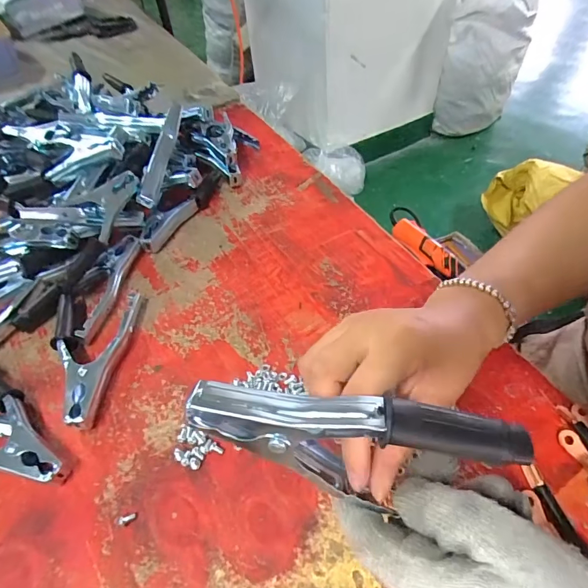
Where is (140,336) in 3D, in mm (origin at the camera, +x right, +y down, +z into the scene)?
(-152, 42, 405)

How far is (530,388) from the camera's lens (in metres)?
0.345

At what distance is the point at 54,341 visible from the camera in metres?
0.380

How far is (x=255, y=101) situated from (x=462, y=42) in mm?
1027

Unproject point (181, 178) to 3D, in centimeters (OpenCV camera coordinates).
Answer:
(-13.9, -14.2, 50.4)

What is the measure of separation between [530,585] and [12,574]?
0.317m

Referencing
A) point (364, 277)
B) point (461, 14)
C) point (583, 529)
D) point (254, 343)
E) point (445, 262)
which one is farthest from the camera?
point (461, 14)

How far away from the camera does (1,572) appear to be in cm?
27.9

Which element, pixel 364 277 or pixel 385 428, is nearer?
pixel 385 428

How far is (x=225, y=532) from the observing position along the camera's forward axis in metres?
0.290

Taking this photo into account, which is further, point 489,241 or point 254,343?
point 489,241

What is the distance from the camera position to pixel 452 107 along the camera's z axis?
2034 mm

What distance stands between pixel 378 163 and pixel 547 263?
191.4 centimetres

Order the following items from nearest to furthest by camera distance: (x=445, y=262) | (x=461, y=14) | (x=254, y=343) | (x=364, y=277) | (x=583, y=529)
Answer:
(x=583, y=529) → (x=254, y=343) → (x=364, y=277) → (x=445, y=262) → (x=461, y=14)

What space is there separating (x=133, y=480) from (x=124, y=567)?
5.7 cm

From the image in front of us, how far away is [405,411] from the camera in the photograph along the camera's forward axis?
0.174 m

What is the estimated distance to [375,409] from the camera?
0.577ft

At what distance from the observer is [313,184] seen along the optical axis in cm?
55.6

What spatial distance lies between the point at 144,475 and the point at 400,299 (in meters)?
0.279

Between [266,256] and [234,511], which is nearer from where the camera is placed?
[234,511]

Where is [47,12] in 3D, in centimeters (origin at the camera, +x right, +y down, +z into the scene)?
(-62.1, -70.9, 103.3)

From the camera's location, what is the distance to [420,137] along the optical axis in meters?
2.111

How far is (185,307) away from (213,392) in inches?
9.85
